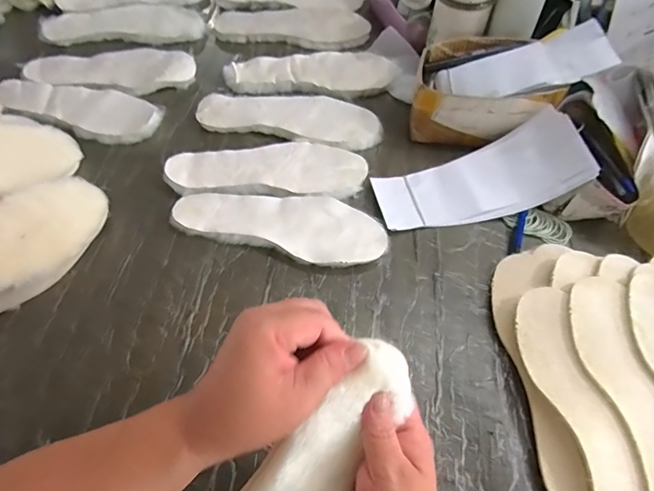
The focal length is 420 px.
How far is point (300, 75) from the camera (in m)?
0.673
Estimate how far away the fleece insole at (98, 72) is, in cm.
69.3
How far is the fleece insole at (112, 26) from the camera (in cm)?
75.6
